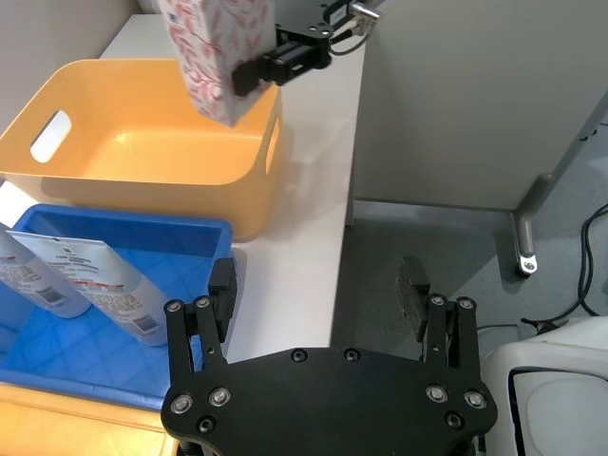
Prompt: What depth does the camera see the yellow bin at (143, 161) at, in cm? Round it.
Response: 50

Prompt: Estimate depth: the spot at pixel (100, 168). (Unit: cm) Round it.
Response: 49

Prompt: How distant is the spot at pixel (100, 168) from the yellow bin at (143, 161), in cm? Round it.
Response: 6

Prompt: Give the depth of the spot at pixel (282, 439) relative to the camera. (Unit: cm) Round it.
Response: 10

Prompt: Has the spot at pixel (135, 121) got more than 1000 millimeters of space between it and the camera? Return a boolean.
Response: false

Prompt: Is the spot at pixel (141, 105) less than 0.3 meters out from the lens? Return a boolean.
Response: false

